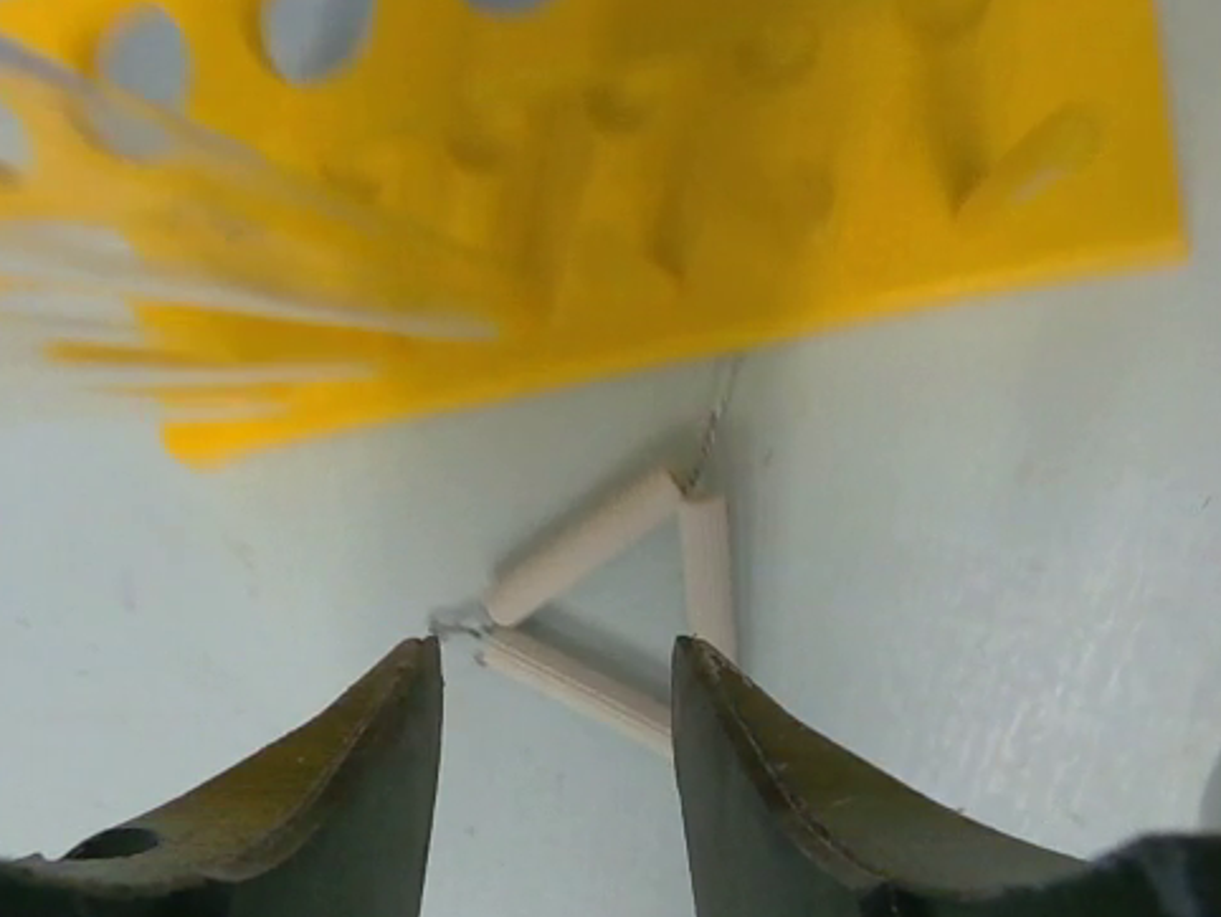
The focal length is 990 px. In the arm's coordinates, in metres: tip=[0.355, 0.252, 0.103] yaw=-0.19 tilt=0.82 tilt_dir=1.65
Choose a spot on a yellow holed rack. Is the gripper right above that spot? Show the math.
Yellow holed rack: pixel (710, 150)
Where the gripper would land: (662, 585)
Error right in the image ≈ 0.014 m
Error up in the image ≈ 0.091 m
Image right, in the arm's axes = (cos(yaw), sin(yaw)) = (cos(-0.19), sin(-0.19)) = (0.982, -0.189)
Image up, in the arm's axes = (-sin(yaw), cos(yaw)) = (0.189, 0.982)
Move = error right × image right + error up × image up = 0.014 × (0.982, -0.189) + 0.091 × (0.189, 0.982) = (0.031, 0.087) m
New position = tip + move = (0.355, 0.252) + (0.031, 0.087) = (0.386, 0.339) m
Length of the move = √(0.031² + 0.087²) = 0.092 m
Lined up (within 0.02 m)? 0.092 ≥ 0.02, so no
